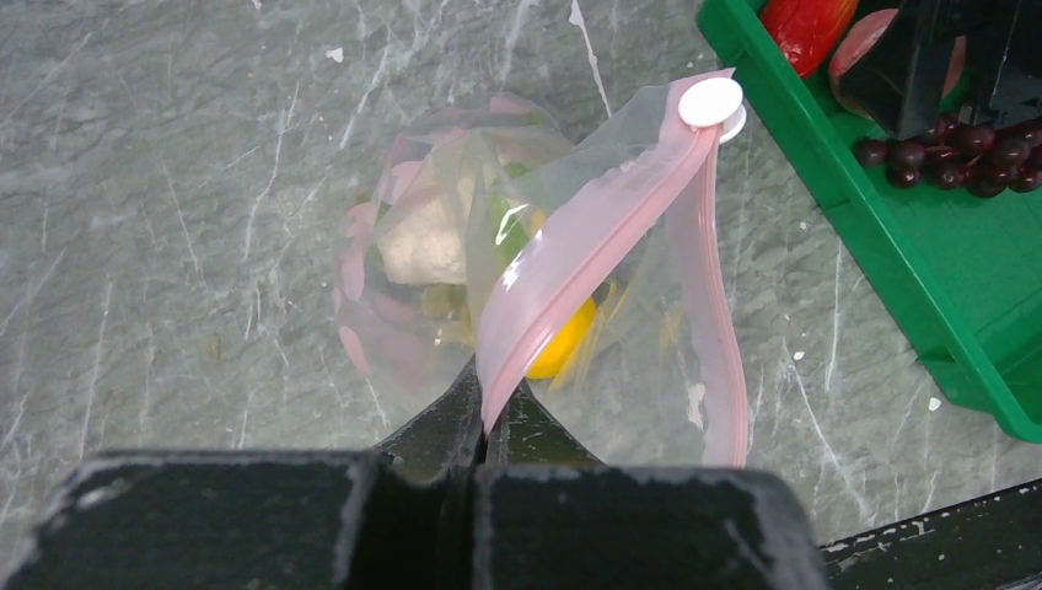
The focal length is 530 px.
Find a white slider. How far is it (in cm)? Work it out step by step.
Position in the image: (710, 101)
Edge pixels: (687, 91), (745, 121)
Size in the image = sqrt((745 - 687)^2 + (121 - 91)^2) = 65 px
Real size: about 1.6 cm
Depth = focal length * real size / size in the image = 530 * 1.6 / 65 = 13.0 cm
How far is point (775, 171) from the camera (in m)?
0.387
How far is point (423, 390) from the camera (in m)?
0.366
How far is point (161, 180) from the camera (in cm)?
37.1
